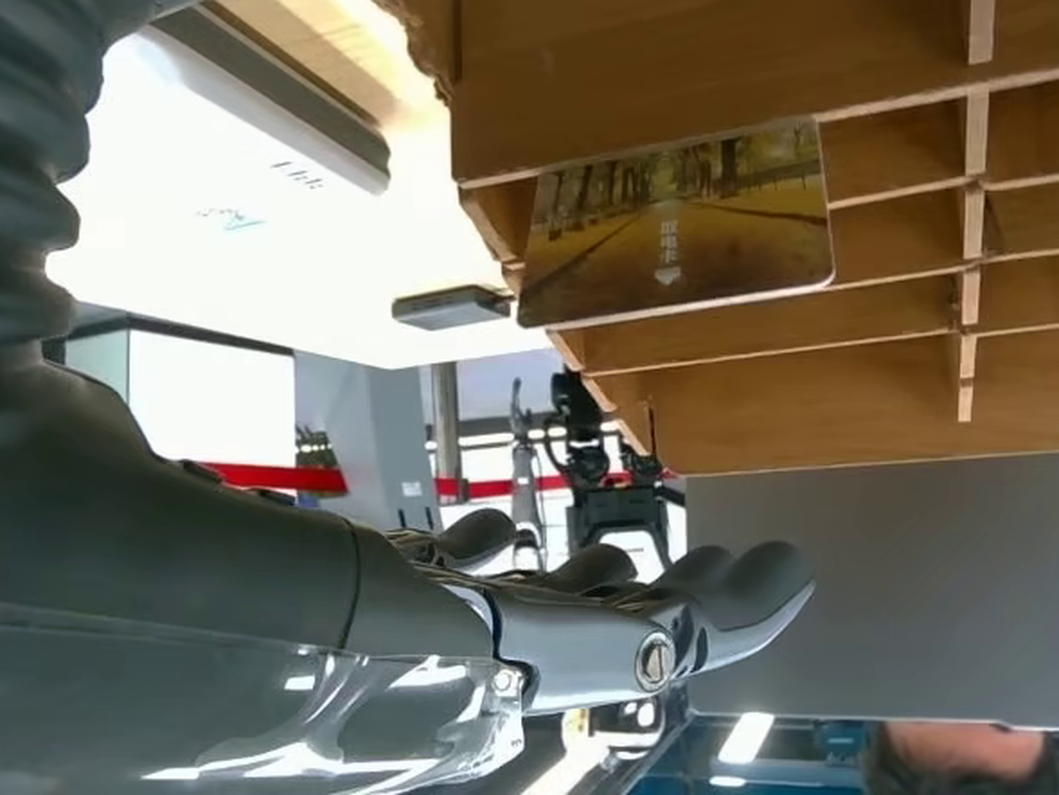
[request] The card located at (x=676, y=229), length end to end? Use cm. Answer in JSON.
[reply] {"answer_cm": 5.3}
[request] Tell me the distance from the viewpoint to the card located at (x=676, y=229). Use cm. Answer in JSON.
[reply] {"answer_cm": 13.5}
